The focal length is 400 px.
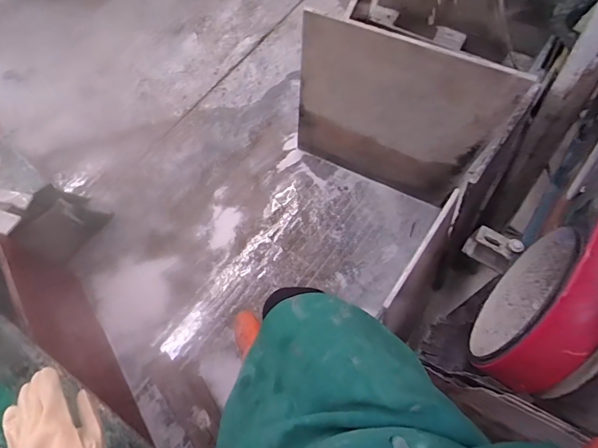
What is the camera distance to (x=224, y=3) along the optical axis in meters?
1.834

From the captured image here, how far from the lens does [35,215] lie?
1032 mm

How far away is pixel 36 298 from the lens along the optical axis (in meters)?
0.973

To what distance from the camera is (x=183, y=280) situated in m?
1.307

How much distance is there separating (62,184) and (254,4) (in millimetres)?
1159

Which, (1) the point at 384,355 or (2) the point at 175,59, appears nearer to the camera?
(1) the point at 384,355

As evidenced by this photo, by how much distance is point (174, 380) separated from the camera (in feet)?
3.408

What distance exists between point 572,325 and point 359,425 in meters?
0.321

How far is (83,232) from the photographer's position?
3.914 feet

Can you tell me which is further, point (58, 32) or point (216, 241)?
point (58, 32)

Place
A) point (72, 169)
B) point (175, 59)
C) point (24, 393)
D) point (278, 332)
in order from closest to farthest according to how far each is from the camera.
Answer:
1. point (24, 393)
2. point (278, 332)
3. point (72, 169)
4. point (175, 59)

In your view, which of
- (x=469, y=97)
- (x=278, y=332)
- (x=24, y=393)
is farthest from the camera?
(x=469, y=97)

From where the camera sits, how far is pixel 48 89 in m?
1.652

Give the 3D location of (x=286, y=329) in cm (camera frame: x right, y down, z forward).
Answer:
(-2.2, 17.2, 65.1)

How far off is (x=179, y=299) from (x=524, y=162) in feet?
3.483

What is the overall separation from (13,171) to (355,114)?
98.5cm

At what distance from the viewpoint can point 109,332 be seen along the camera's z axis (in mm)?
1301

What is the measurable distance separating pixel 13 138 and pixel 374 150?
141.0cm

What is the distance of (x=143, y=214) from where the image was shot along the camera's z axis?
1392 millimetres

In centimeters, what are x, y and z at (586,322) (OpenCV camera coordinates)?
(38.8, 13.4, 57.0)

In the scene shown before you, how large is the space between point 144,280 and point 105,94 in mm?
827

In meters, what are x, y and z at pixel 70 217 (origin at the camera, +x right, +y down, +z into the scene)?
(-0.677, -0.019, 1.144)

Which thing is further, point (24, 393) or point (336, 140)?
point (336, 140)
